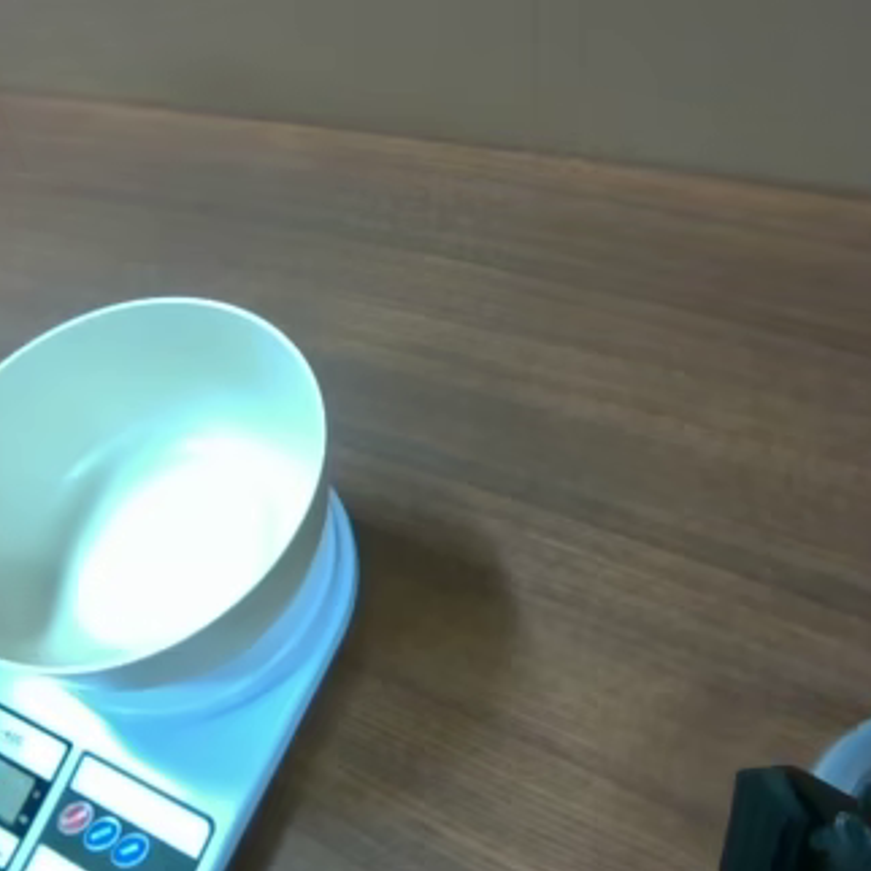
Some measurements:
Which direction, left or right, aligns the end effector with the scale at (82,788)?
left
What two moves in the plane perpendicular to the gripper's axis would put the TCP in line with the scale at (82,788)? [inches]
left: 3.9 inches, down: 7.3 inches
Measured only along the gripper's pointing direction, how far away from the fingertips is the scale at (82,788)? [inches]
7.7 inches
